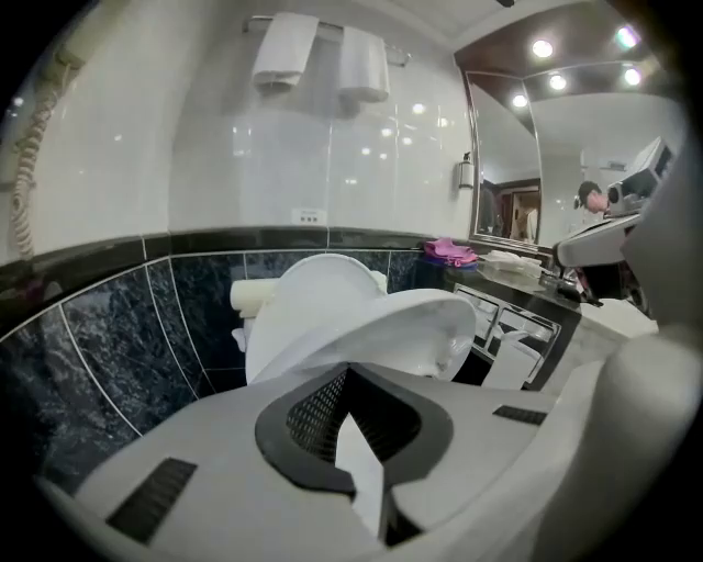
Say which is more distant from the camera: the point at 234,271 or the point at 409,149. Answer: point at 409,149
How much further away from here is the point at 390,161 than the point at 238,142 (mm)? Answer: 162
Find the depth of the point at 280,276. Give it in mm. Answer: 464
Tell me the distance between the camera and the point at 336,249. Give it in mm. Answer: 502
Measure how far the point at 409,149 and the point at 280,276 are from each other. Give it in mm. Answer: 618
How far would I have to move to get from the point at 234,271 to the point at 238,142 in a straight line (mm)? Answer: 359
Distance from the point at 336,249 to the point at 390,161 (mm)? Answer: 352
